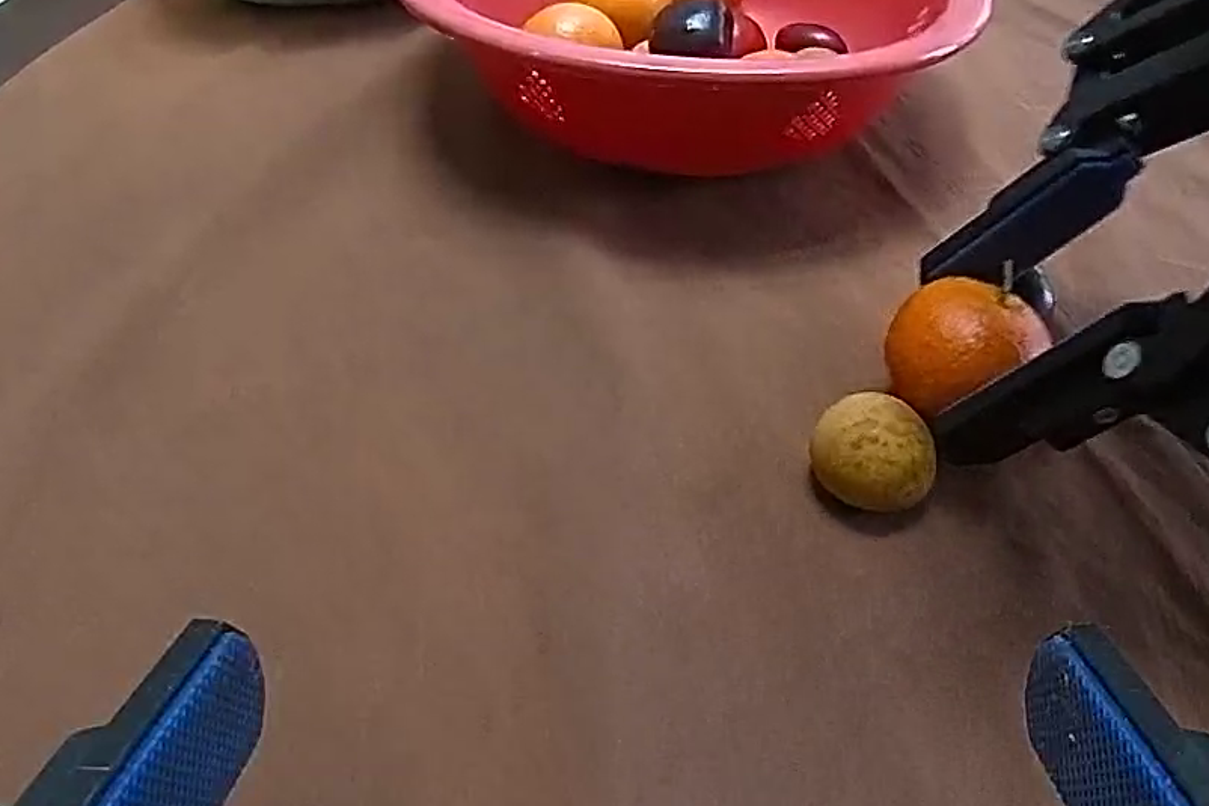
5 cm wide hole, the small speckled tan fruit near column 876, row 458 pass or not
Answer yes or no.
yes
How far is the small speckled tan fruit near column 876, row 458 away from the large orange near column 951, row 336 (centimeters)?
3.2
